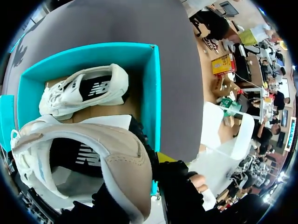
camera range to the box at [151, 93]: 16.9 cm.
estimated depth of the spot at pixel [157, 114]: 14.7 cm.
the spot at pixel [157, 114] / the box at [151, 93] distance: 4.4 cm.
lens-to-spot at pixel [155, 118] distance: 14.8 cm.
